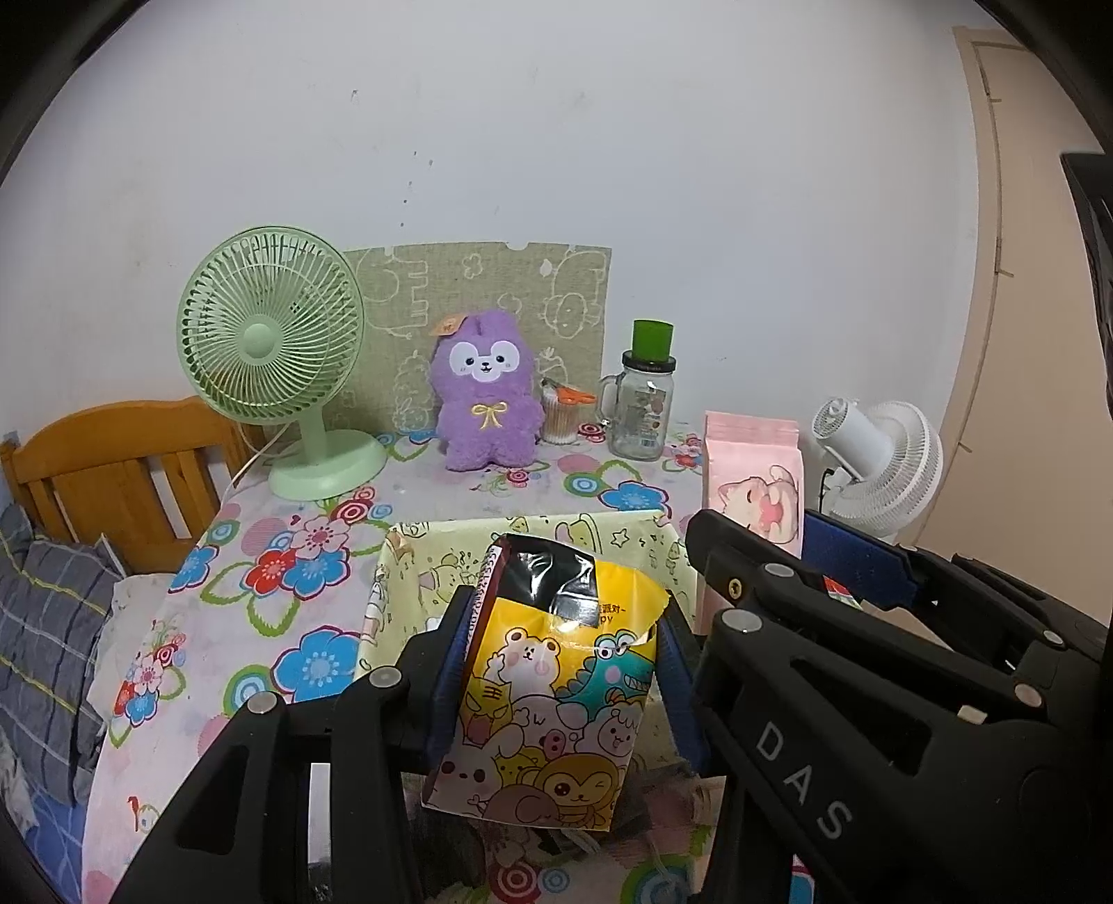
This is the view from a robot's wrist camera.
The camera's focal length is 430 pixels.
Prompt: Using a depth slice that isolates whichever of the green desk fan and the purple plush toy is nearer, would the slice exclude the purple plush toy?
Response: yes

Prompt: In a depth image where larger numbers mean farther from the camera, which would have the smaller value, the purple plush toy or the green desk fan?
Response: the green desk fan

Prompt: If a sheet slid horizontally across the camera's lens and covered the purple plush toy before the green desk fan, which side did it come in from, right or left?
Response: right

Prompt: Say someone nudges the green desk fan straight toward the middle of the picture. Would it slide right or left?
Response: right

